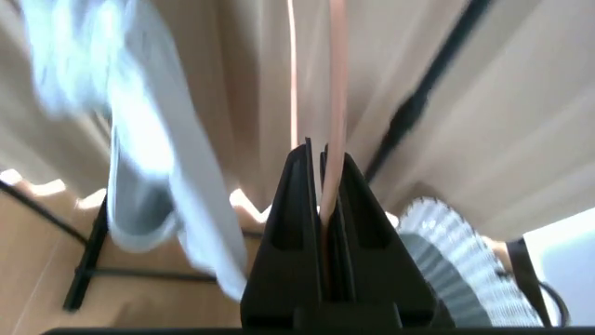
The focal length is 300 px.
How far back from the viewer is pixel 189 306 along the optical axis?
93.1 centimetres

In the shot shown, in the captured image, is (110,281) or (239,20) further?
(110,281)

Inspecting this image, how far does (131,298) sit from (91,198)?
37.6cm

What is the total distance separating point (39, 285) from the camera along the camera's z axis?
35.45 inches

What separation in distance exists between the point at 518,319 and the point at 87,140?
1.098m

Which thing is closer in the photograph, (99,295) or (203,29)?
(203,29)

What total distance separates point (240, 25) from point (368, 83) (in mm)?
302

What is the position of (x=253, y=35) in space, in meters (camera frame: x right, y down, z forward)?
(-0.078, -0.245, 0.567)

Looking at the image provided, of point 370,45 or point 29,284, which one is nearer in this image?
point 370,45

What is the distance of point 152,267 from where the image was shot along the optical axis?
3.179 ft

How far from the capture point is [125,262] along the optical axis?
963 millimetres

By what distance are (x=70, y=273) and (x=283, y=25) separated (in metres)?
0.969

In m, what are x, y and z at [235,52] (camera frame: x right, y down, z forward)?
(-0.118, -0.228, 0.607)

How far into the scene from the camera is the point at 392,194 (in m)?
1.055

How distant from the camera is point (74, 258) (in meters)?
0.949

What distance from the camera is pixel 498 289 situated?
68.5cm

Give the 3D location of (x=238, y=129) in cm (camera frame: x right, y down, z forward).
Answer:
(-15.3, -10.0, 82.8)

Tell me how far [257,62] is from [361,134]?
35.8 cm

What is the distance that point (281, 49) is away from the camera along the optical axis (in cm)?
59.6

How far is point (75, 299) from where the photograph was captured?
0.883 metres

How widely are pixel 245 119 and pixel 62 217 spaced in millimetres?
734
